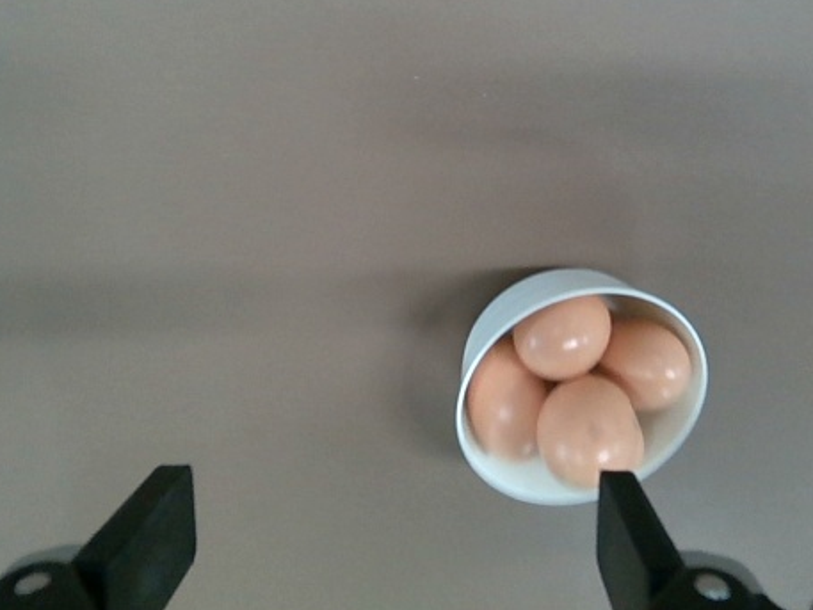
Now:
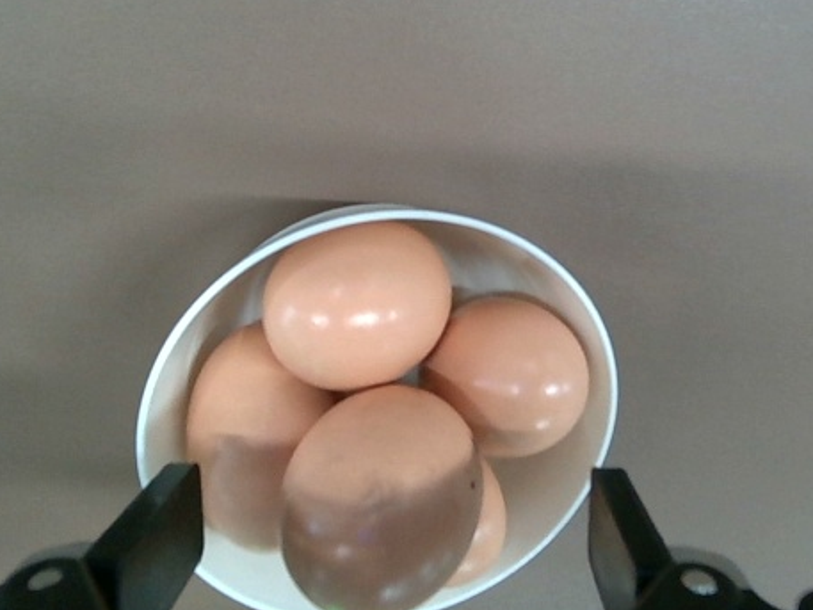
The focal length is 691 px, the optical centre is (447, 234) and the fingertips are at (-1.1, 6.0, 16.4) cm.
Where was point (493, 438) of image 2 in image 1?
[639, 400]
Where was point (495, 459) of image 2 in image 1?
[639, 410]
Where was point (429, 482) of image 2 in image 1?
[616, 425]
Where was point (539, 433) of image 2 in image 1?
[664, 397]
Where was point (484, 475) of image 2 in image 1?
[633, 419]
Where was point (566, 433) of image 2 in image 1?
[678, 396]
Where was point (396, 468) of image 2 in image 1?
[597, 419]
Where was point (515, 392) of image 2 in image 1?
[649, 376]
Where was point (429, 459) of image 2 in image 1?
[612, 414]
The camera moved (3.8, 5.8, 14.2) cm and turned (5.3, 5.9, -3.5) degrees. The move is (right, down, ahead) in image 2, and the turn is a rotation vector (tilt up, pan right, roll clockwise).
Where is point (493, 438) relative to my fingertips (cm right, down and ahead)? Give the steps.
Same point in image 1: (639, 400)
Lens distortion: small
Without the rotation = (639, 400) rotated by (-5.3, -5.9, 3.5) degrees = (556, 474)
Parallax in x = 556 - 493 = 63 px
Pixels from centre = 556 - 447 = 109 px
Depth = (focal length × move right - pixels from centre × move ahead) / parallax = (691 × 3.8 - 109 × 14.2) / 63 = (2625.8 - 1547.8) / 63 = 1078 / 63 = 17.1 cm
Right of the camera = (x - centre x) × depth / focal length = (493 - 447) × 17.1 / 691 = 1.1 cm
Down from the camera = (y - centre y) × depth / focal length = (438 - 234) × 17.1 / 691 = 5.0 cm
Offset = (right, down, depth) - fingertips = (1.1, 5.0, 17.1) - (-1.1, 6.0, 16.4) = (2.2, -1.0, 0.7) cm
Between the fingers? maybe
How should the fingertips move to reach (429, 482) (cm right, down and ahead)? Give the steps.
Same point in image 1: (616, 425)
Lens distortion: small
Without the rotation = (616, 425) rotated by (-5.3, -5.9, 3.5) degrees = (532, 499)
Parallax in x = 532 - 429 = 103 px
Pixels from centre = 532 - 447 = 85 px
Depth = (focal length × move right - pixels from centre × move ahead) / parallax = (691 × 3.8 - 85 × 14.2) / 103 = (2625.8 - 1207) / 103 = 1418.8 / 103 = 13.8 cm
Right of the camera = (x - centre x) × depth / focal length = (429 - 447) × 13.8 / 691 = -0.4 cm
Down from the camera = (y - centre y) × depth / focal length = (482 - 234) × 13.8 / 691 = 5.0 cm
Offset = (right, down, depth) - fingertips = (-0.4, 5.0, 13.8) - (-1.1, 6.0, 16.4) = (0.7, -1.0, -2.6) cm
Between the fingers? maybe
